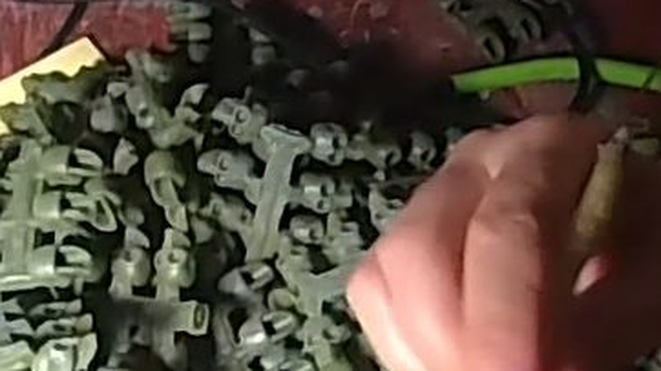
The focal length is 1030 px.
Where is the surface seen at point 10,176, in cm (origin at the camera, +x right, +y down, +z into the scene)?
(-11.8, -0.3, 37.1)

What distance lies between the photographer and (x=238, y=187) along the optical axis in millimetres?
388

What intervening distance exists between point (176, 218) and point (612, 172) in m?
0.184

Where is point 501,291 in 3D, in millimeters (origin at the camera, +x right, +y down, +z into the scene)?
(37, 23, 228)

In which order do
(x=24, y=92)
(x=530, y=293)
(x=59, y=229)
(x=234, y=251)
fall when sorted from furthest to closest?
(x=24, y=92) → (x=234, y=251) → (x=59, y=229) → (x=530, y=293)

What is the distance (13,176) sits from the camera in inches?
14.55

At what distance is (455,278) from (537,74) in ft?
0.840

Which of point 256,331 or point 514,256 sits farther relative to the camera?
point 256,331

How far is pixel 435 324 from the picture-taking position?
248mm

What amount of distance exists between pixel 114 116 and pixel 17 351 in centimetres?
12.1

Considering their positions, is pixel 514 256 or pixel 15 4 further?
pixel 15 4

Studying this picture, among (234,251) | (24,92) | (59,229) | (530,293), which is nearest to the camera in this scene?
(530,293)

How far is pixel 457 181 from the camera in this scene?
267 millimetres

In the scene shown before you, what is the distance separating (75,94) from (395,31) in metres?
0.157

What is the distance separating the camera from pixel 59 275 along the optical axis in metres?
0.337

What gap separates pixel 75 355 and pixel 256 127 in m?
0.113

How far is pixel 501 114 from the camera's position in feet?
1.595

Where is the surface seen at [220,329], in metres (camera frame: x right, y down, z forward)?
(-0.042, 0.054, 0.384)

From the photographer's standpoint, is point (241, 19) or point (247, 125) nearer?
point (247, 125)

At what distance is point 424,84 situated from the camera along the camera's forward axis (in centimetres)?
47.8

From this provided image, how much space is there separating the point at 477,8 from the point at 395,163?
129 mm

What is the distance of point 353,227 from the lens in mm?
378

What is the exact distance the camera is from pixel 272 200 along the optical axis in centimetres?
38.3
